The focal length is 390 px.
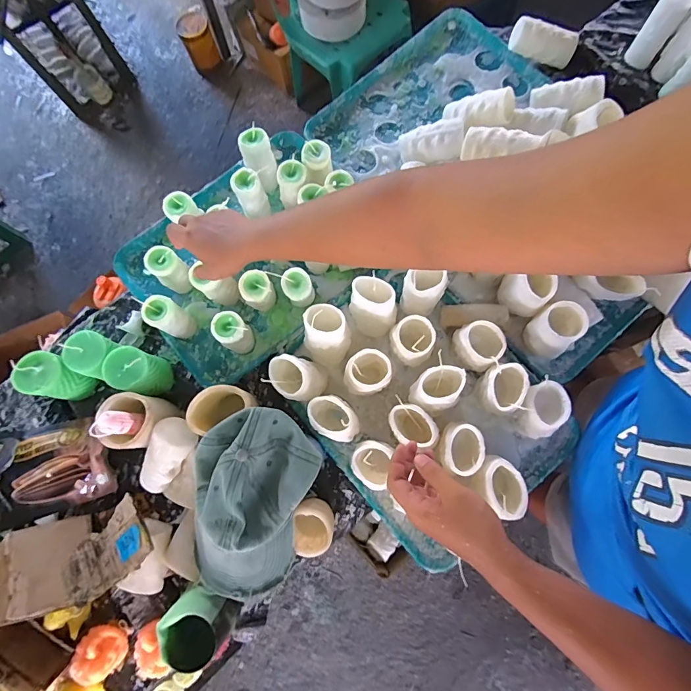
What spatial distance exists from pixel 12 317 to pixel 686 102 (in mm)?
1901

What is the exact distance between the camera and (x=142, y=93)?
5.518ft

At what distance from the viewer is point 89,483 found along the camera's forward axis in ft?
2.067

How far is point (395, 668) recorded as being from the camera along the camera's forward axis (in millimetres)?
1168

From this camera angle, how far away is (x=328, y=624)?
1204 millimetres

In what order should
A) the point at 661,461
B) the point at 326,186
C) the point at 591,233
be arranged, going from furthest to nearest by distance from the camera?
the point at 326,186 → the point at 661,461 → the point at 591,233

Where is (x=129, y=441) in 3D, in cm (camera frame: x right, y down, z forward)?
(-32.6, 14.5, 59.5)

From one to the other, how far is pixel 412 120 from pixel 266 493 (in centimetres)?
74.4

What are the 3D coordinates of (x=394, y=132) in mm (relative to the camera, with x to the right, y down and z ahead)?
(98, -426, 788)

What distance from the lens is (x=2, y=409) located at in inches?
27.70

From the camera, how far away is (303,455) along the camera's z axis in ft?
1.789

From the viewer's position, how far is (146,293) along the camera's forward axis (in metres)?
0.732

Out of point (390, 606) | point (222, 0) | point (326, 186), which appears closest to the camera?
point (326, 186)

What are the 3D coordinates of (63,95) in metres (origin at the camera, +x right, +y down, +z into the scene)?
(-1.111, -0.986, 1.552)

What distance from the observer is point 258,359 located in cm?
68.9

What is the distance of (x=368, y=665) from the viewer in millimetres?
1173

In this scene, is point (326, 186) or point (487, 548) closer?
point (487, 548)

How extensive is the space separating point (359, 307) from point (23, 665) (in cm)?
71.1

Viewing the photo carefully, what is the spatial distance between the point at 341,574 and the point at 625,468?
1068 mm

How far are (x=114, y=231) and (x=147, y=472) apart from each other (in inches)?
49.96

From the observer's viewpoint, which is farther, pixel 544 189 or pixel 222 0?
pixel 222 0

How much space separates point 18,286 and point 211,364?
1311 millimetres

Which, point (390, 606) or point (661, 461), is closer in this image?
point (661, 461)
